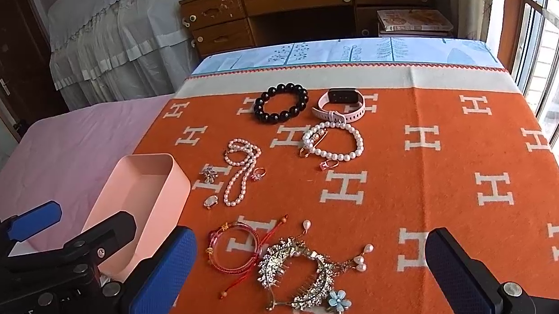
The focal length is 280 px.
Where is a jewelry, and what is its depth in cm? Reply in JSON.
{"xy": [270, 118], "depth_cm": 39.7}
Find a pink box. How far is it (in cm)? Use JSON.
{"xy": [150, 187], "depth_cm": 35.6}
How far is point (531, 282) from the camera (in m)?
0.180
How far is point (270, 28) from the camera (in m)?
1.306
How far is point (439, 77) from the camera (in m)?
0.411
